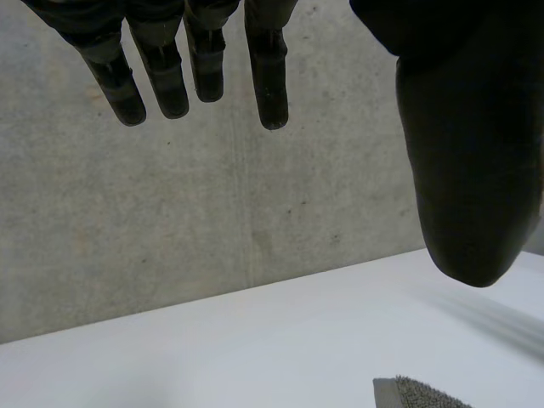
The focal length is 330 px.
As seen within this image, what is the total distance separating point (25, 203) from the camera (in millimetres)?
552

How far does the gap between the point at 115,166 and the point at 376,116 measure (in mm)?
572

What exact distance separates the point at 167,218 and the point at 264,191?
20.3 centimetres

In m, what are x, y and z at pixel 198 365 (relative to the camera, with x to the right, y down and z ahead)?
(-0.103, 0.220, 0.462)

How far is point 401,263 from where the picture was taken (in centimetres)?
78.9

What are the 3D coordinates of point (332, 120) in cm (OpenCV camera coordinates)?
(13.3, -19.2, 73.9)

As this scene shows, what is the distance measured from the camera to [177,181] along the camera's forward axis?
0.637 metres

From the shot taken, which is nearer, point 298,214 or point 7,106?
point 7,106

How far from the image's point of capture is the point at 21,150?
21.29 inches

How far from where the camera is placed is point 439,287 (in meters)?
0.645

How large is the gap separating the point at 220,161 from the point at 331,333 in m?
0.376

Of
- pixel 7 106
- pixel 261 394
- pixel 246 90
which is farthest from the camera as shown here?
pixel 246 90

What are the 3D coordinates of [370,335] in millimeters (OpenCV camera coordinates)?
(147, 194, 502)

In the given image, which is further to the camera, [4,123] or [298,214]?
[298,214]

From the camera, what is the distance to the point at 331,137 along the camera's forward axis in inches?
29.31

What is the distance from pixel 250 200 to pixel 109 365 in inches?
14.88

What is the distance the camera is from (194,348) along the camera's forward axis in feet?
1.652

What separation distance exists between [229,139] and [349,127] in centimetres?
28.0

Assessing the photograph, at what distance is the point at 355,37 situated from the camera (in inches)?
28.79

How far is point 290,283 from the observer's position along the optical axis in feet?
2.382

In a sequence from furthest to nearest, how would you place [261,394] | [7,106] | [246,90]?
[246,90], [7,106], [261,394]

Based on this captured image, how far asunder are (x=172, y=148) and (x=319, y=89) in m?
0.334
